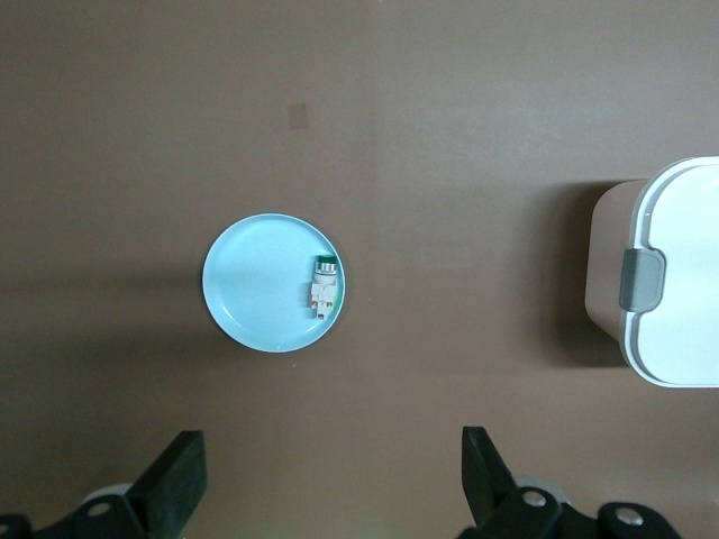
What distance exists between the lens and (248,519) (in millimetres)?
649

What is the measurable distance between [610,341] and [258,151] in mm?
543

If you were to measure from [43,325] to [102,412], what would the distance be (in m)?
0.146

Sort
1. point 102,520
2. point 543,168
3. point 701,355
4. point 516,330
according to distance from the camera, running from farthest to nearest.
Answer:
1. point 516,330
2. point 543,168
3. point 701,355
4. point 102,520

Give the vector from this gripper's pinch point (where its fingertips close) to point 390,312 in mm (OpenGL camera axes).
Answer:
(47, 10, -429)

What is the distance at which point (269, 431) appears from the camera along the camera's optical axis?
623 mm

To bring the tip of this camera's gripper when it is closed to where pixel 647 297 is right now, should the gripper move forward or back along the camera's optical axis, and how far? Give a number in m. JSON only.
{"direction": "forward", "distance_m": 0.273}

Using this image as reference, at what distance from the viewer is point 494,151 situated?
0.556m

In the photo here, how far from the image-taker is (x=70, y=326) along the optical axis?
591mm

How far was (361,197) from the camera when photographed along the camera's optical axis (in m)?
0.565

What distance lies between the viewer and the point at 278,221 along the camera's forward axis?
565 millimetres

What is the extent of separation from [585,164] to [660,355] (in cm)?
25.4

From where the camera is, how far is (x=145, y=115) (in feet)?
1.779

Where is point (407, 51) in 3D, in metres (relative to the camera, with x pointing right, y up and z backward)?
(0.054, 0.275, -0.532)

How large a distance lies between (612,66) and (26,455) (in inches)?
37.69

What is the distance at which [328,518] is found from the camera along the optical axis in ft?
2.133

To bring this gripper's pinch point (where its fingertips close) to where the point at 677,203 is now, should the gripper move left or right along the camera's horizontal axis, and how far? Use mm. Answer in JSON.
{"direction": "right", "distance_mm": 318}

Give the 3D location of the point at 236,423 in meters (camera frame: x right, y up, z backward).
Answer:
(-0.181, -0.214, -0.620)

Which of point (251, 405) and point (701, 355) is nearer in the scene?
point (701, 355)

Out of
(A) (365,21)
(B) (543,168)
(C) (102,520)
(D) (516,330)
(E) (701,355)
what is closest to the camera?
(C) (102,520)

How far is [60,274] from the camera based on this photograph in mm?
577

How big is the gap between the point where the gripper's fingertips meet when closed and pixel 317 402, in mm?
470

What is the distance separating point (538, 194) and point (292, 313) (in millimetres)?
362

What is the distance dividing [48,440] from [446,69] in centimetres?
74.8

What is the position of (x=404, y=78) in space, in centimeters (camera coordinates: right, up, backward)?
(5.2, 24.4, -53.8)

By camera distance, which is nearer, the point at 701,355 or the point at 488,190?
the point at 701,355

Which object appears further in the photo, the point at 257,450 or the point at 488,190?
the point at 257,450
